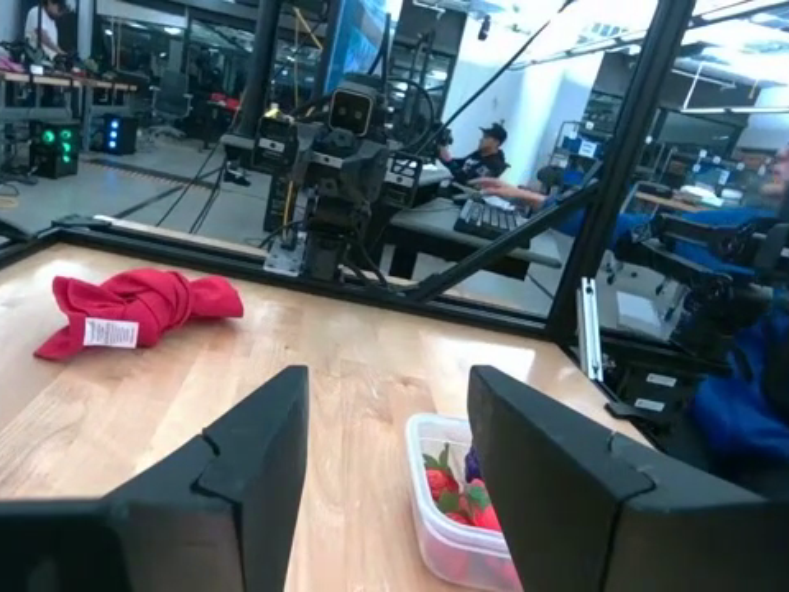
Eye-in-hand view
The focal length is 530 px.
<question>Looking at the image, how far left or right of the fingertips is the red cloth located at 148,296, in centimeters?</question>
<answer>19.9 cm left, approximately.</answer>
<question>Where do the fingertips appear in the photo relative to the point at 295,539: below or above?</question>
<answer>The fingertips appear above the point at 295,539 in the photo.</answer>
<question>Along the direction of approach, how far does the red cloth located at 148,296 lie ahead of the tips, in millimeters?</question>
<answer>Estimated 383 mm.</answer>
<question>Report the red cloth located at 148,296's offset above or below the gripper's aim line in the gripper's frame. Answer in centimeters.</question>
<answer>You'd move 11.4 cm down.</answer>
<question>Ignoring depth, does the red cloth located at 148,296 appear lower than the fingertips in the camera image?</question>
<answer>No.</answer>
